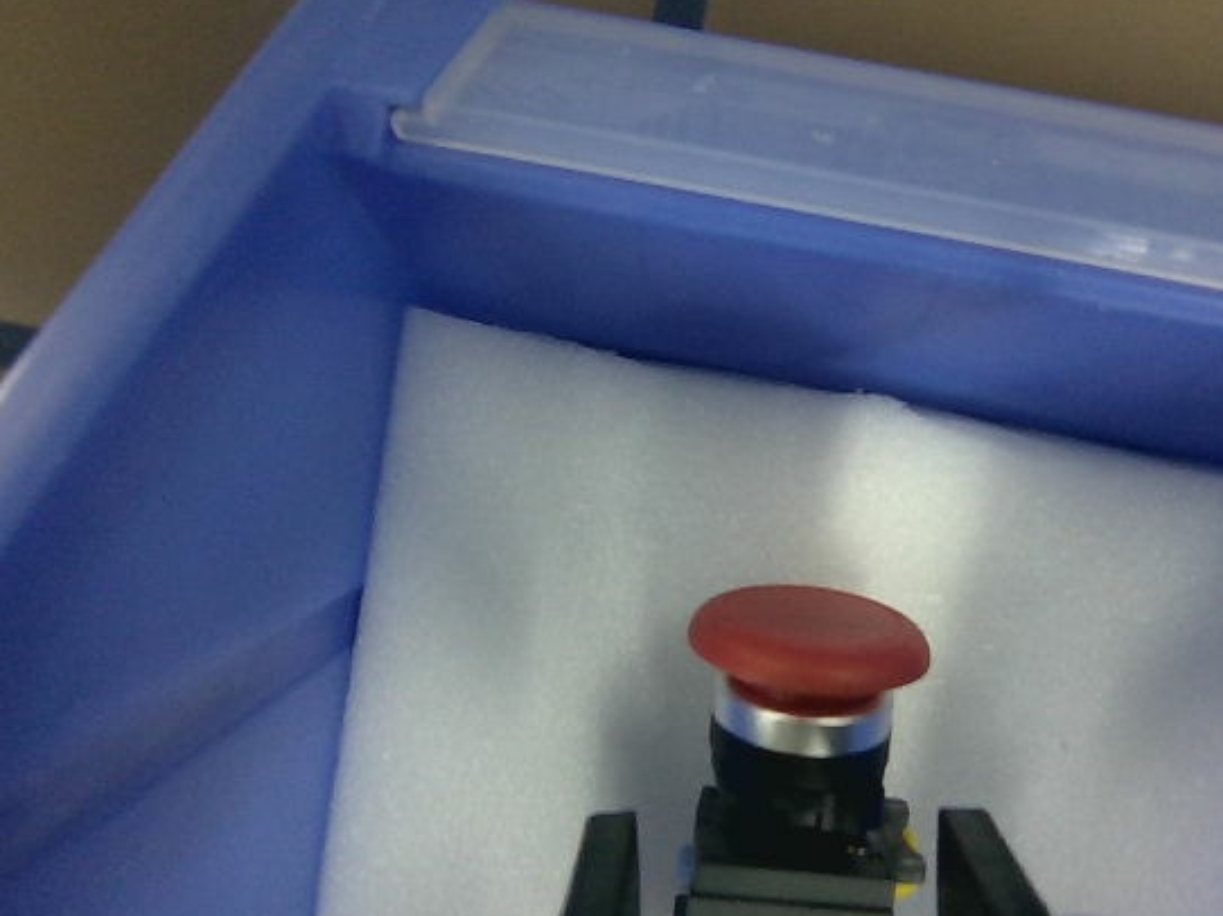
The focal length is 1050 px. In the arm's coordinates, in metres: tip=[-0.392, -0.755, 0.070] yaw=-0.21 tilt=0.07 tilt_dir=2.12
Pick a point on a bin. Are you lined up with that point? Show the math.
Bin: at (1122, 278)
Where the gripper would land: (785, 860)
Offset right in the picture ≈ 0.049 m
Offset up in the picture ≈ 0.087 m
Picture right, in the arm's axes = (cos(yaw), sin(yaw)) = (cos(-0.21), sin(-0.21)) = (0.978, -0.208)
Picture up, in the arm's axes = (-sin(yaw), cos(yaw)) = (0.208, 0.978)
Move = offset right * picture right + offset up * picture up = 0.049 * (0.978, -0.208) + 0.087 * (0.208, 0.978) = (0.066, 0.075) m
Target = tip + move = (-0.392, -0.755) + (0.066, 0.075) = (-0.326, -0.680) m
Length of the move = sqrt(0.066^2 + 0.075^2) = 0.100 m
Lined up (within 0.02 m)? 0.100 >= 0.02, so no
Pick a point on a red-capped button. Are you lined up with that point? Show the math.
Red-capped button: at (811, 650)
Where the gripper would land: (785, 860)
Offset right in the picture ≈ 0.005 m
Offset up in the picture ≈ 0.034 m
Picture right, in the arm's axes = (cos(yaw), sin(yaw)) = (cos(-0.21), sin(-0.21)) = (0.978, -0.208)
Picture up, in the arm's axes = (-sin(yaw), cos(yaw)) = (0.208, 0.978)
Move = offset right * picture right + offset up * picture up = 0.005 * (0.978, -0.208) + 0.034 * (0.208, 0.978) = (0.012, 0.032) m
Target = tip + move = (-0.392, -0.755) + (0.012, 0.032) = (-0.380, -0.723) m
Length of the move = sqrt(0.012^2 + 0.032^2) = 0.034 m
Lined up (within 0.02 m)? 0.034 >= 0.02, so no
